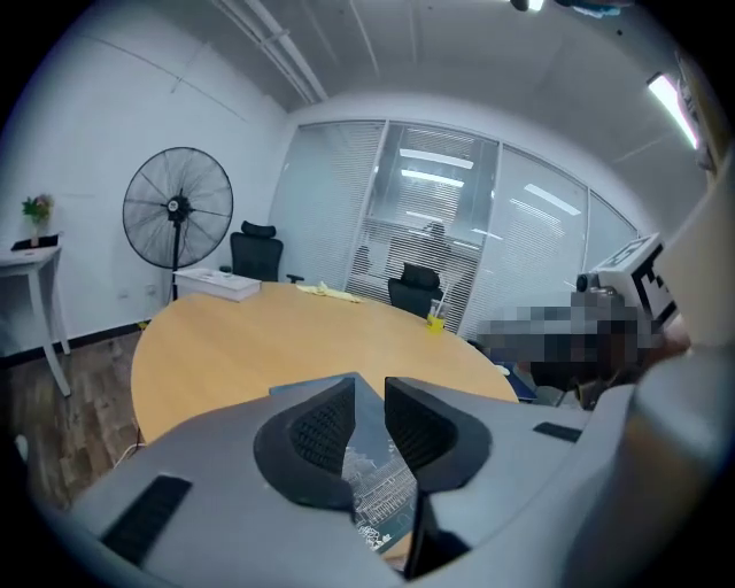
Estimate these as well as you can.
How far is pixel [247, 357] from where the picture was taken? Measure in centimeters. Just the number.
25
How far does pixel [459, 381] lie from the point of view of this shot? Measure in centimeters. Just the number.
34
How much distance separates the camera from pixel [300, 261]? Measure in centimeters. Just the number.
166
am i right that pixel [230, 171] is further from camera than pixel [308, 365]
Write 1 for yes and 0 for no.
1
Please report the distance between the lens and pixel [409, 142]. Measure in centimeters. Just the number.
129
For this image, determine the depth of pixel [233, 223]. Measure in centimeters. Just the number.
144
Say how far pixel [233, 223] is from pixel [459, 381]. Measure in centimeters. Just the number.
213
